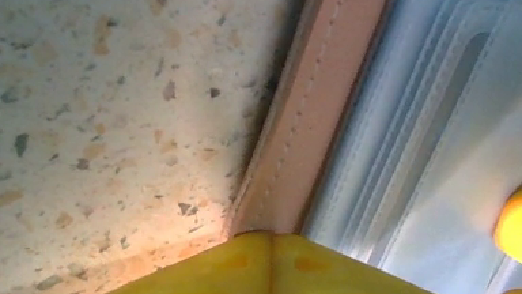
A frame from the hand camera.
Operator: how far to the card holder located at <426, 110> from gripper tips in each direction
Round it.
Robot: Right: 3 cm, then up: 3 cm, then forward: 1 cm.
